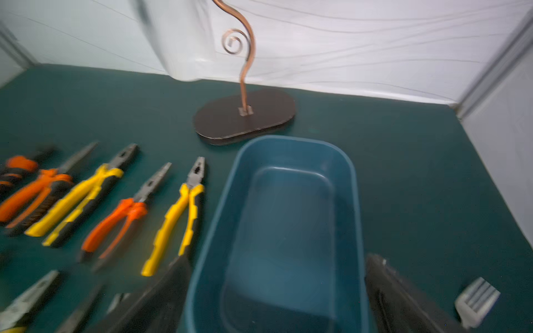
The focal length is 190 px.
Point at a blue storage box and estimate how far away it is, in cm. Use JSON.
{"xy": [288, 138], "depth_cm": 30.5}
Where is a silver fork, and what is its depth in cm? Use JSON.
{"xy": [477, 300], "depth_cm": 22.7}
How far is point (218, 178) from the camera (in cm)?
33.6
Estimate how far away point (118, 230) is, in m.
0.282
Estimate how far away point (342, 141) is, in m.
0.387
